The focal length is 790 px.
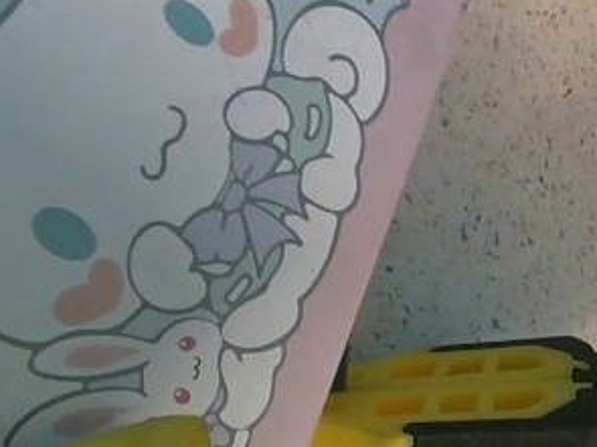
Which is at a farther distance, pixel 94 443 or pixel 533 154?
pixel 533 154

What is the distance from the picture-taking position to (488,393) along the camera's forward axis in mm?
159

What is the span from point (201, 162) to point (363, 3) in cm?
4.2

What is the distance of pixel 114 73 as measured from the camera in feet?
0.353

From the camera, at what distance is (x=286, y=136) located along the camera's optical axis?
0.122 meters

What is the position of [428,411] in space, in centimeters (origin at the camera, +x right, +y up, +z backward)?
(2.6, -3.7, -15.6)

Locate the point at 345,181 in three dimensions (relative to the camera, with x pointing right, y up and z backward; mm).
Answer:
(8, 7, -127)

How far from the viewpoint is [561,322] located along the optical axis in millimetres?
276

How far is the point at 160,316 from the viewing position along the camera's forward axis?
0.108m

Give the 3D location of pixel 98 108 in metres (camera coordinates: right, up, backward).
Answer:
(-0.025, 0.015, -0.106)

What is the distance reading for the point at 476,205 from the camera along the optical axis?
0.256 m

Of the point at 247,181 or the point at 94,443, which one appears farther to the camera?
the point at 247,181

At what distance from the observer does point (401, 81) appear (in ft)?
0.441

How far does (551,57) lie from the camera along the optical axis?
0.291 metres

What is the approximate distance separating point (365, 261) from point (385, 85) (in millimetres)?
30

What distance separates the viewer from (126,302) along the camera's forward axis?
0.346 feet

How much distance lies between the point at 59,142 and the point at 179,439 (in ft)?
0.131

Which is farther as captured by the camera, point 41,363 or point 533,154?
point 533,154

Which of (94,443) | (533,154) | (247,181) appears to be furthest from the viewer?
(533,154)

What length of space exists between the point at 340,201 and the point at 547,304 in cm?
17.1

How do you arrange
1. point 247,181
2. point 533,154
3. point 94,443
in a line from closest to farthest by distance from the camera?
point 94,443 → point 247,181 → point 533,154

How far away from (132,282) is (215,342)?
0.014m

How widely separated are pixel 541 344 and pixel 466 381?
0.027 metres
